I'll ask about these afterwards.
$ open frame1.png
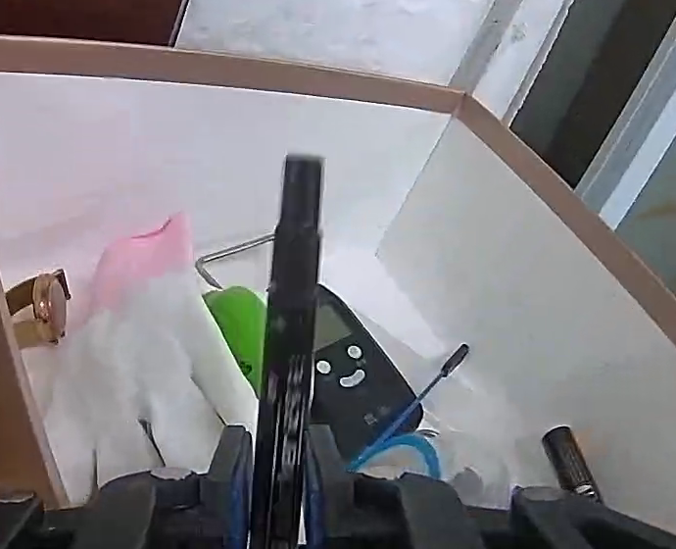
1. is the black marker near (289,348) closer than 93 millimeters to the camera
No
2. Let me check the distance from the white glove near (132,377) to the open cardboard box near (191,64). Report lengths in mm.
Around 131 millimeters
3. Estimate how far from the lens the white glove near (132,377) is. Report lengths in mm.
Around 230 millimeters
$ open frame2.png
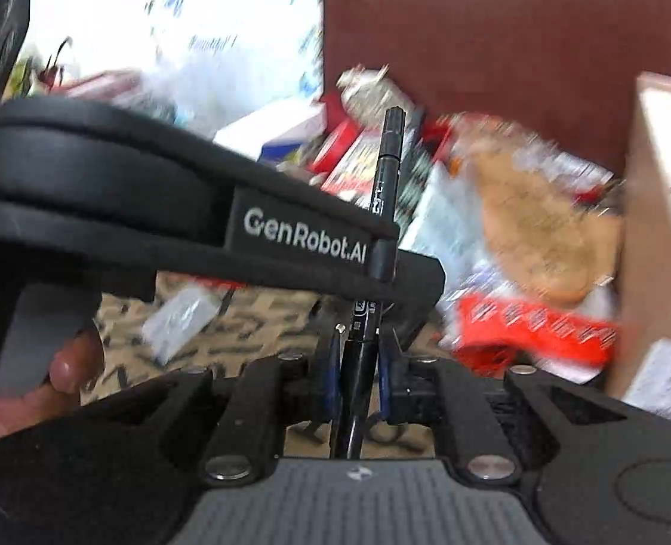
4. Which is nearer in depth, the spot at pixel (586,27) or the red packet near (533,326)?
The red packet near (533,326)
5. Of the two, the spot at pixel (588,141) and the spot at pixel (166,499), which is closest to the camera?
The spot at pixel (166,499)
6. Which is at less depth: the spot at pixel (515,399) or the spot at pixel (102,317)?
The spot at pixel (515,399)
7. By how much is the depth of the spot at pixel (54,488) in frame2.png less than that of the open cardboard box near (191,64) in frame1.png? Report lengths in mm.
235 millimeters
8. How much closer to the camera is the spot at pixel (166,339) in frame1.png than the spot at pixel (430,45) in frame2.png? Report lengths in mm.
227 millimeters
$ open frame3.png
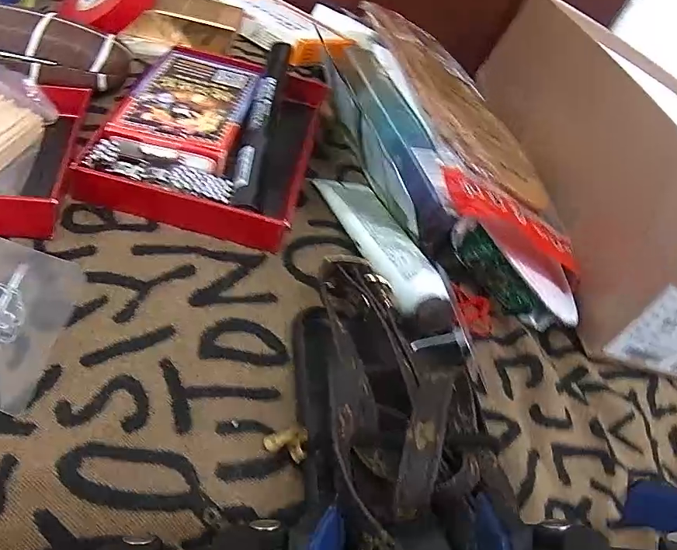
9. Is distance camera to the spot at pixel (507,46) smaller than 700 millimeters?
Yes
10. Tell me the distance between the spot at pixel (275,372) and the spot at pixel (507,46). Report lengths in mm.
Around 365 millimeters
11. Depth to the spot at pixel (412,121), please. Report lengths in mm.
Around 307 millimeters
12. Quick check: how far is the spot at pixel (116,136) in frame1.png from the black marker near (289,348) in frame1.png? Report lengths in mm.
Around 196 millimeters
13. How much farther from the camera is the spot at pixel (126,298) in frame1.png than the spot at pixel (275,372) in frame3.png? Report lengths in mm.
37 millimeters
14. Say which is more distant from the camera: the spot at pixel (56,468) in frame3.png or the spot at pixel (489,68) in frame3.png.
The spot at pixel (489,68) in frame3.png
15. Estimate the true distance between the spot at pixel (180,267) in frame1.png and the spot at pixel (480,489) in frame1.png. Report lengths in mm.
Around 155 millimeters
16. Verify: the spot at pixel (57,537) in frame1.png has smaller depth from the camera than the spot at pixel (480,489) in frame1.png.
Yes
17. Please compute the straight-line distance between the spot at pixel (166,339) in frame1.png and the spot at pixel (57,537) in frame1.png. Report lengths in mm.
Around 149 millimeters
